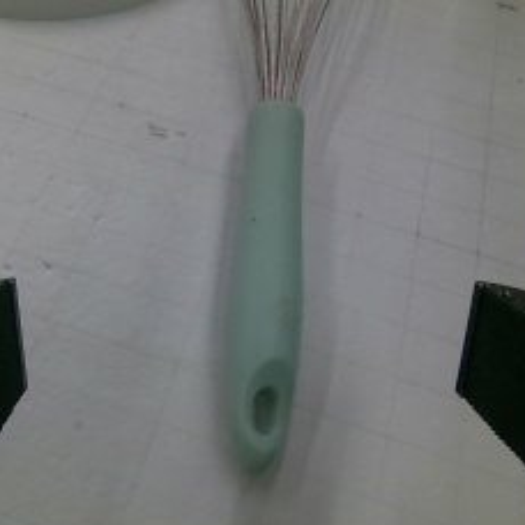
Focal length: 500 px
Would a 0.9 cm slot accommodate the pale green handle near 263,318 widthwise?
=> Nope.
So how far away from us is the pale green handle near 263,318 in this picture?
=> 15.0 cm, roughly.
